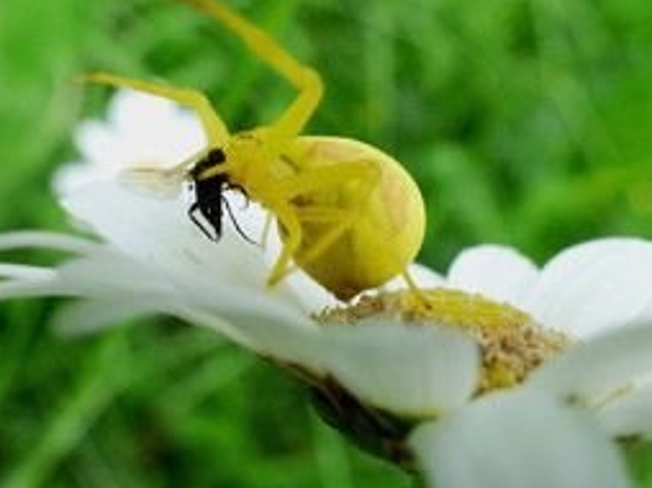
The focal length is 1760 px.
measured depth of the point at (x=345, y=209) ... 9 cm
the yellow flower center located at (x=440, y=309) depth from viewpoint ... 9 cm
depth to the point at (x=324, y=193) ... 9 cm
